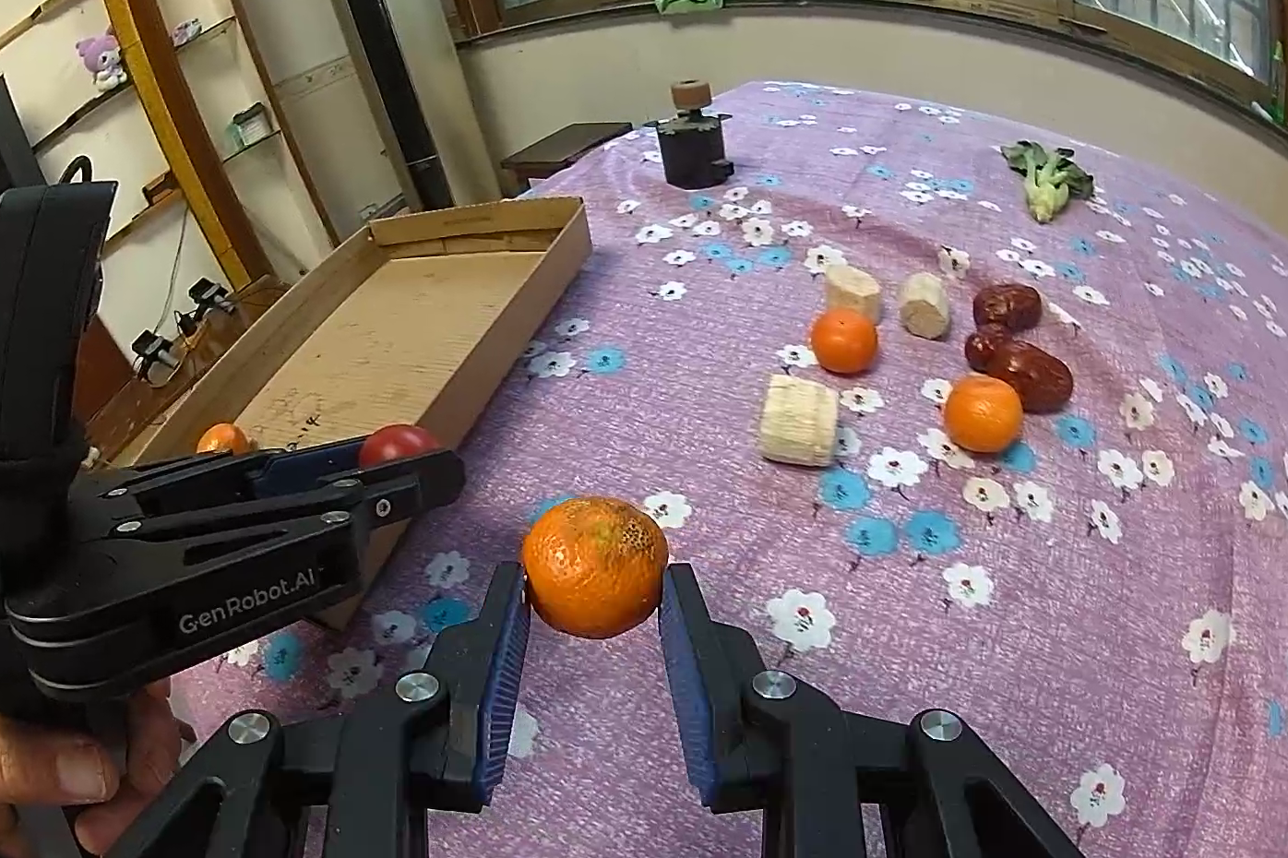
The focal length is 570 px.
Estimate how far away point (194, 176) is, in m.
1.443
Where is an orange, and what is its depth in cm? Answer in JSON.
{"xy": [592, 556], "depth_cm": 11.0}
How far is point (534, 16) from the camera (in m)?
1.638
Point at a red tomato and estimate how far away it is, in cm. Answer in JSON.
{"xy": [387, 444], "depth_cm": 18.3}
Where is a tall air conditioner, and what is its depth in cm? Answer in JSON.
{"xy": [413, 115], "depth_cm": 164.7}
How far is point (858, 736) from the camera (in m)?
0.067
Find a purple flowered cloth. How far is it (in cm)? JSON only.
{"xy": [895, 598], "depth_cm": 17.5}
